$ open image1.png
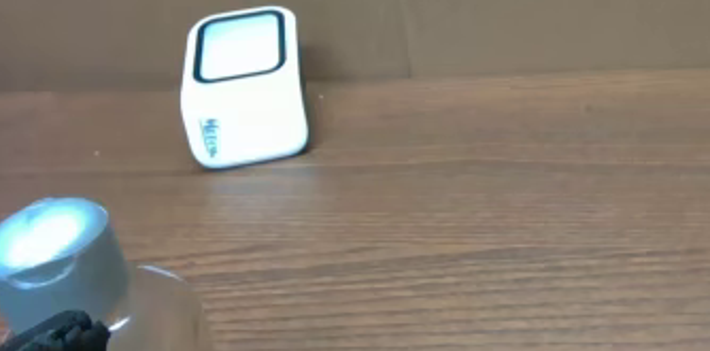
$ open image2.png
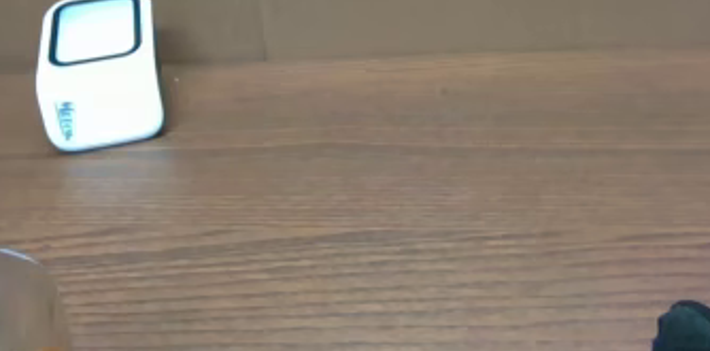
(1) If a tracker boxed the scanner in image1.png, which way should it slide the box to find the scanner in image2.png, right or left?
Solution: left
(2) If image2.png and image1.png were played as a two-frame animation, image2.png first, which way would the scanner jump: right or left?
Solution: right
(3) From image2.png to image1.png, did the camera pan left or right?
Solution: left
